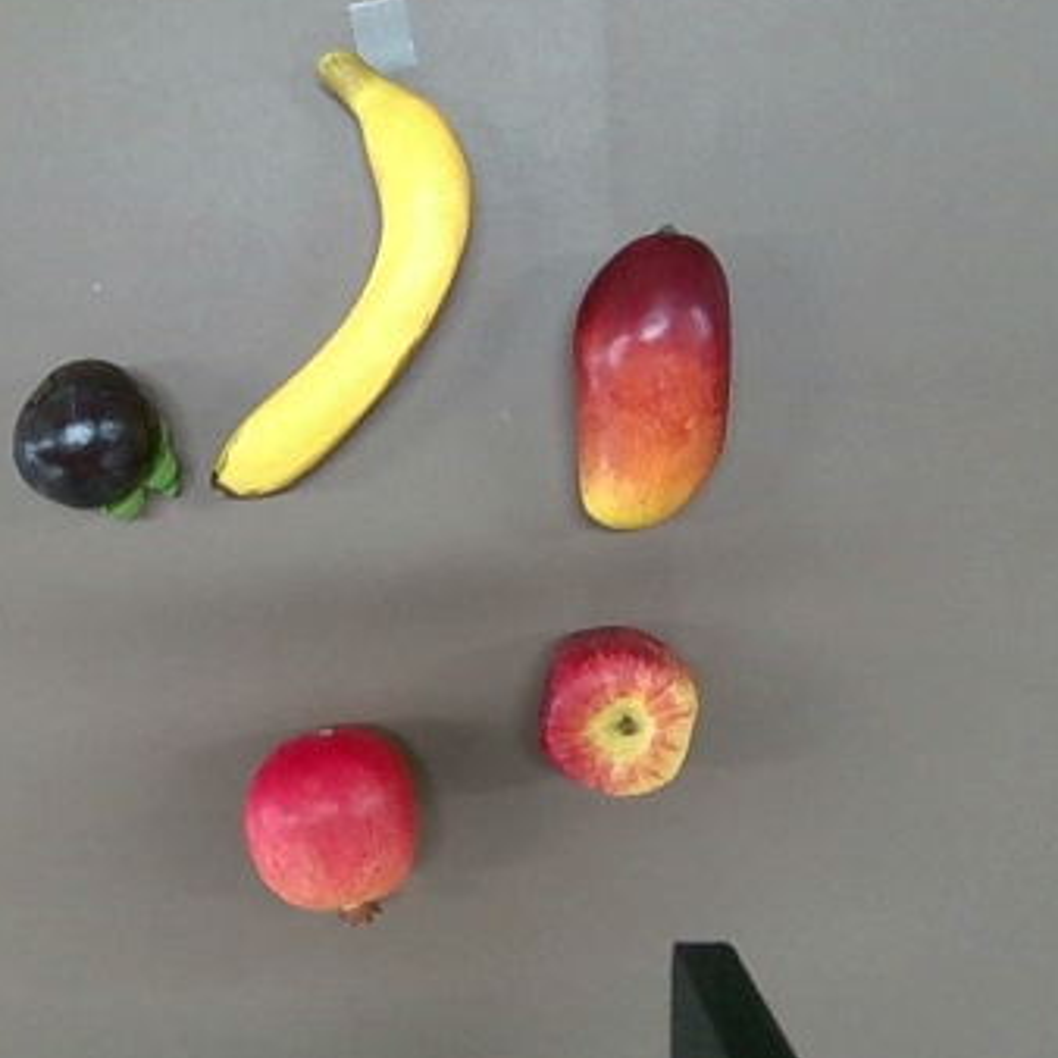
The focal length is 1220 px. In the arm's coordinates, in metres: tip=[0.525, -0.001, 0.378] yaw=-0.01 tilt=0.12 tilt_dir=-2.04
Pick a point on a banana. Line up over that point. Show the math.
Banana: pixel (361, 317)
Where the gripper would land: (419, 492)
Offset right in the picture ≈ -0.021 m
Offset up in the picture ≈ 0.078 m
Picture right, in the arm's axes = (cos(yaw), sin(yaw)) = (cos(-0.01), sin(-0.01)) = (1.000, -0.010)
Picture up, in the arm's axes = (-sin(yaw), cos(yaw)) = (0.010, 1.000)
Move = offset right * picture right + offset up * picture up = -0.021 * (1.000, -0.010) + 0.078 * (0.010, 1.000) = (-0.020, 0.078) m
New position = tip + move = (0.525, -0.001) + (-0.020, 0.078) = (0.505, 0.077) m
Distance to move = sqrt((-0.020)^2 + 0.078^2) = 0.081 m
Lined up already (within 0.02 m)? 0.081 >= 0.02, so no
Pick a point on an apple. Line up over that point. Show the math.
Apple: pixel (624, 708)
Where the gripper would land: (419, 492)
Offset right in the picture ≈ 0.085 m
Offset up in the picture ≈ -0.080 m
Picture right, in the arm's axes = (cos(yaw), sin(yaw)) = (cos(-0.01), sin(-0.01)) = (1.000, -0.010)
Picture up, in the arm's axes = (-sin(yaw), cos(yaw)) = (0.010, 1.000)
Move = offset right * picture right + offset up * picture up = 0.085 * (1.000, -0.010) + (-0.080) * (0.010, 1.000) = (0.084, -0.081) m
New position = tip + move = (0.525, -0.001) + (0.084, -0.081) = (0.609, -0.082) m
Distance to move = sqrt(0.084^2 + (-0.081)^2) = 0.117 m
Lined up already (within 0.02 m)? 0.117 >= 0.02, so no
